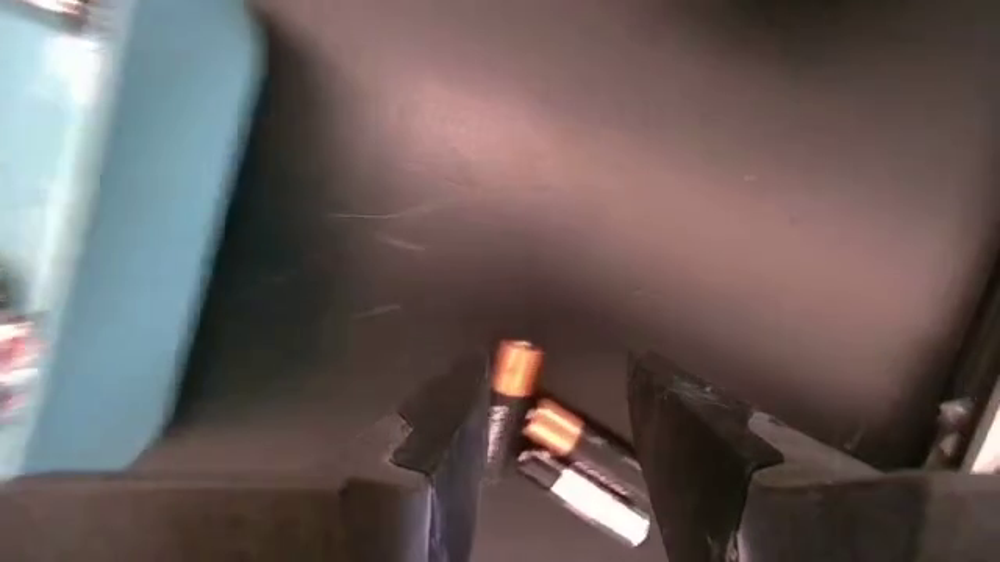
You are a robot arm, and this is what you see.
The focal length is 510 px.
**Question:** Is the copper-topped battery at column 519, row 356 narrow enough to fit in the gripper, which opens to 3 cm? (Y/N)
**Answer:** Y.

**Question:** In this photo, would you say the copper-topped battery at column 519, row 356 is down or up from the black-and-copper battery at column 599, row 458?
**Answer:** Up.

